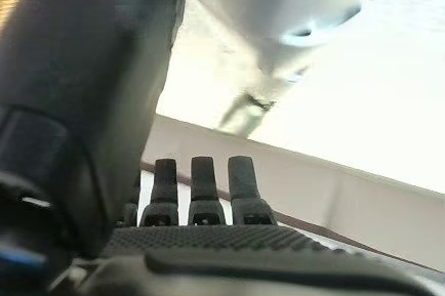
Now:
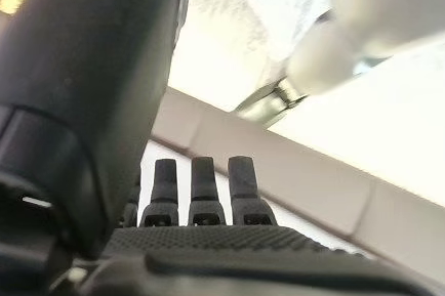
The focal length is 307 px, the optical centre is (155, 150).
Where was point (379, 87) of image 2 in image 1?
[350, 77]
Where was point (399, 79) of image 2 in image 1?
[367, 66]
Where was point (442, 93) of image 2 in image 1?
[411, 73]
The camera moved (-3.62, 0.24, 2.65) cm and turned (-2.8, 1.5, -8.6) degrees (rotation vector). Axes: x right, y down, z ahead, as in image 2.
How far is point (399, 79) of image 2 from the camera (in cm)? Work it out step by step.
Match in image 1: (367, 66)
Lens distortion: small
Without the rotation = (367, 66) rotated by (2.8, -1.5, 8.6) degrees = (369, 83)
Disparity in x = 369 - 399 = -30 px
Pixels from centre = 369 - 155 = 214 px
Depth = (focal length · move right - pixels from centre · move ahead) / disparity = (307 · (-3.62) - 214 · 2.65) / (-30) = (-1111.34 - 567.1) / (-30) = -1678.44 / (-30) = 55.9 cm
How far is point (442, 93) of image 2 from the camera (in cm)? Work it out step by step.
Match in image 1: (411, 73)
Lens distortion: small
Without the rotation = (411, 73) rotated by (2.8, -1.5, 8.6) degrees = (410, 97)
Disparity in x = 410 - 442 = -32 px
Pixels from centre = 410 - 155 = 255 px
Depth = (focal length · move right - pixels from centre · move ahead) / disparity = (307 · (-3.62) - 255 · 2.65) / (-32) = (-1111.34 - 675.75) / (-32) = -1787.09 / (-32) = 55.8 cm
